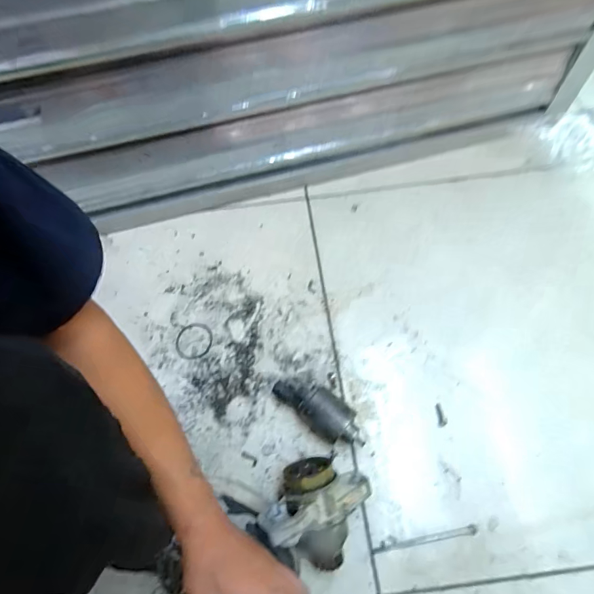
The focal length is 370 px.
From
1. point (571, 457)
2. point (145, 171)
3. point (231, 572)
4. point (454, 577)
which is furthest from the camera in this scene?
point (145, 171)

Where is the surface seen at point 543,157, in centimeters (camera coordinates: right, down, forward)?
(46.9, -26.5, 70.2)

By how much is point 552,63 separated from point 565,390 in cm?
56.7

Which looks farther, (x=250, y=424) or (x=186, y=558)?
(x=250, y=424)

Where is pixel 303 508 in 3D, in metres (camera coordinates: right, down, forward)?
(0.007, 0.215, 0.376)

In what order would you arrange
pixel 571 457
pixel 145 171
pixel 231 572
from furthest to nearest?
pixel 145 171, pixel 571 457, pixel 231 572

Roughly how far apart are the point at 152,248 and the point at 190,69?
30.6cm

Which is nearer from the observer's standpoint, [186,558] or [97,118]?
[186,558]

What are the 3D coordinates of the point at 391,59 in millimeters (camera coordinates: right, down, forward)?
(145, -363, 564)

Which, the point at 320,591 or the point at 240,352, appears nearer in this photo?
the point at 320,591

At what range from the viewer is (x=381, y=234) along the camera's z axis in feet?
2.152

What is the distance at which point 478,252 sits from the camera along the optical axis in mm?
618

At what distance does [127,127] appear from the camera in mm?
536

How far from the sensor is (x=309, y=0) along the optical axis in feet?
1.516

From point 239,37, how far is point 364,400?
519 millimetres

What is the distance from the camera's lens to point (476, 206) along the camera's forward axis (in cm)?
66.5

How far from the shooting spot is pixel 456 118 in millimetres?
701

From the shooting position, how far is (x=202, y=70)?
499 millimetres

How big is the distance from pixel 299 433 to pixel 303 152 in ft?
1.564

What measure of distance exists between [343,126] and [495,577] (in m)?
0.673

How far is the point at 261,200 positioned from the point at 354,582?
606 mm

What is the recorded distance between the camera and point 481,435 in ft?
1.593

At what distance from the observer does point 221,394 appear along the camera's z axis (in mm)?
538
